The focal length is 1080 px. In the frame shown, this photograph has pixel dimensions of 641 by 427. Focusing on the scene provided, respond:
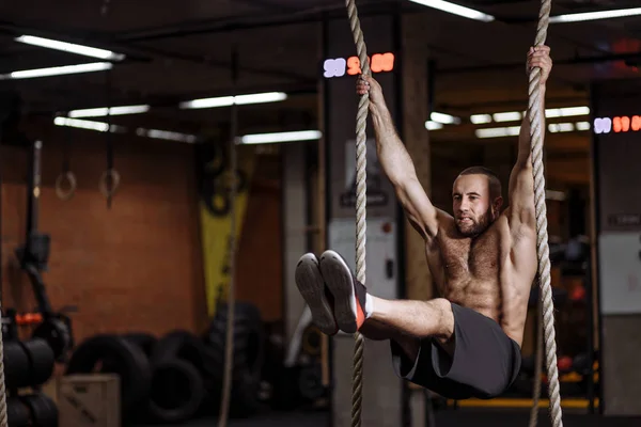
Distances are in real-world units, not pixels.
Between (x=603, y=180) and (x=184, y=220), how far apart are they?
6695 mm

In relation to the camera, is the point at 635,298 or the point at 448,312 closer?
the point at 448,312

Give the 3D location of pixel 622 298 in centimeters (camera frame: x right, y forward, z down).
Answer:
(267, 959, 75)

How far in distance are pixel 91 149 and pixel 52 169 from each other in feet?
2.17

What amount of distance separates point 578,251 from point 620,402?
70.8 inches

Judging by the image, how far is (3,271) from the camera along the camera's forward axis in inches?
469

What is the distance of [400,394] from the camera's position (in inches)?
298

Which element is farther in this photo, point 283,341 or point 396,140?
point 283,341

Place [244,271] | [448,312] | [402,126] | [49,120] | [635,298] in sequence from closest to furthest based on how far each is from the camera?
[448,312], [402,126], [635,298], [49,120], [244,271]

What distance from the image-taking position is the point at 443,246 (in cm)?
392

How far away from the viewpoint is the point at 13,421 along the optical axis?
808 cm

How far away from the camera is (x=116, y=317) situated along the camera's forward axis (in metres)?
13.7

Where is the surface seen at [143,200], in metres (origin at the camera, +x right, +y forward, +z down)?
(-2.32, 14.19, -0.17)

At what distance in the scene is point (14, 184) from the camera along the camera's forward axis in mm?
12227

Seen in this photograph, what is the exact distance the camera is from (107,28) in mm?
8289

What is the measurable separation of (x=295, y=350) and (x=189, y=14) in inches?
216

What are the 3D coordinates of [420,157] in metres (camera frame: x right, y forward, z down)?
(0.72, 7.76, -0.40)

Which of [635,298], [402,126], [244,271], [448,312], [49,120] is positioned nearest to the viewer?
[448,312]

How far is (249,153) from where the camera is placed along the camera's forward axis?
14.3 meters

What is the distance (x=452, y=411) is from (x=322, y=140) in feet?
15.6

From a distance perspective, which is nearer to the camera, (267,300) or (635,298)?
(635,298)

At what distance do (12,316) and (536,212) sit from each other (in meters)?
6.22

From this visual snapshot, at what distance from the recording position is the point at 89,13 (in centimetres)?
779
